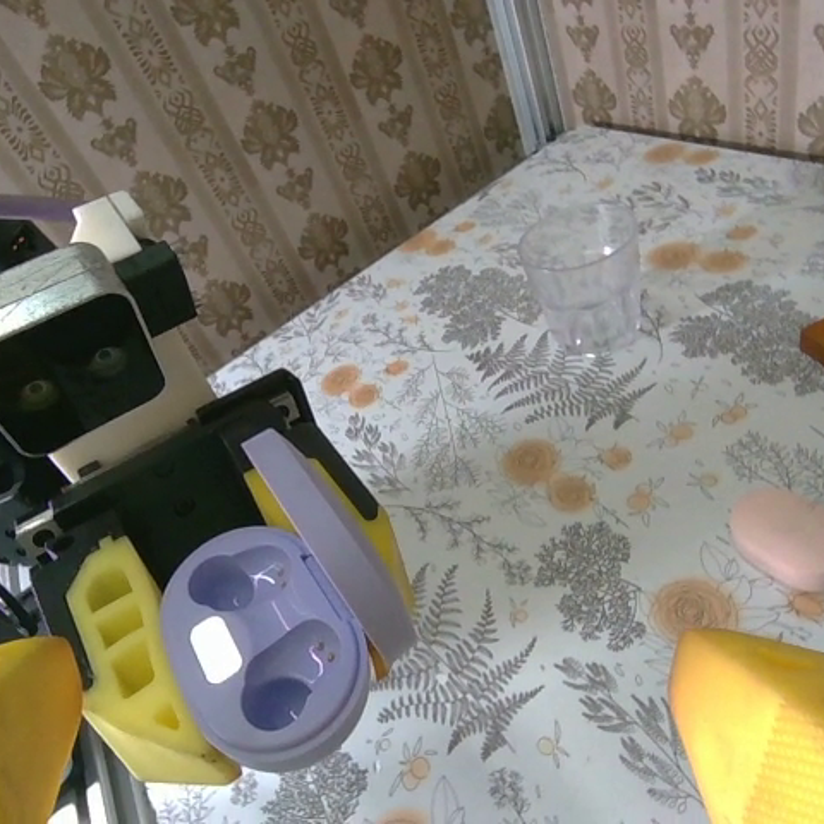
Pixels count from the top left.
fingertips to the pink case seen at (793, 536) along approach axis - 205 mm
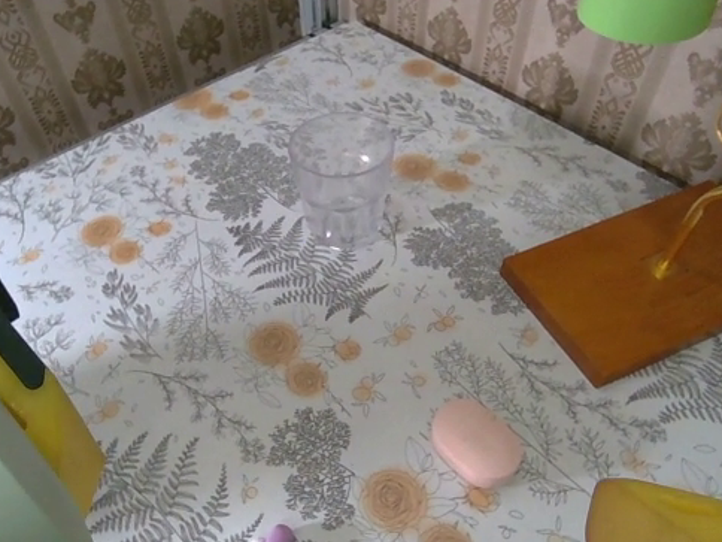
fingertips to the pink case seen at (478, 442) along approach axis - 217 mm
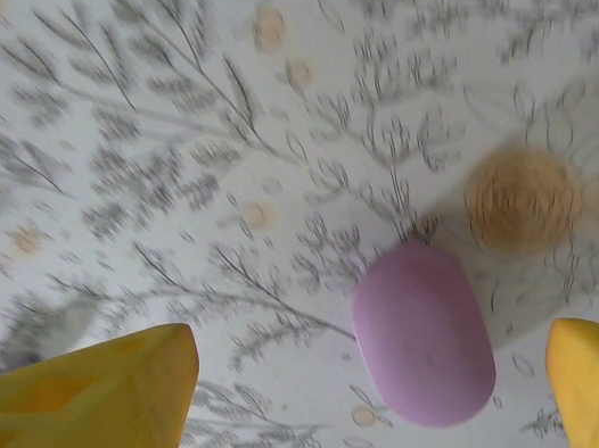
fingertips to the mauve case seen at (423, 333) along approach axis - 35 mm
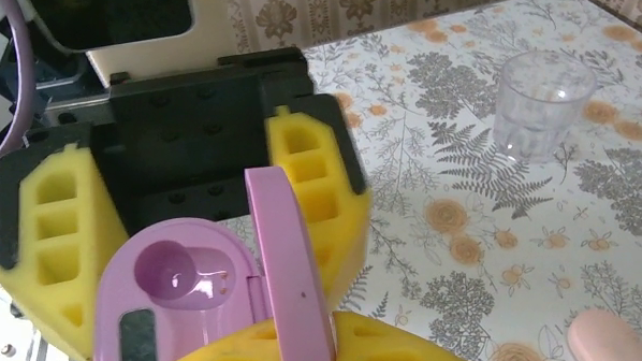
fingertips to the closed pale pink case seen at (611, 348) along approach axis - 141 mm
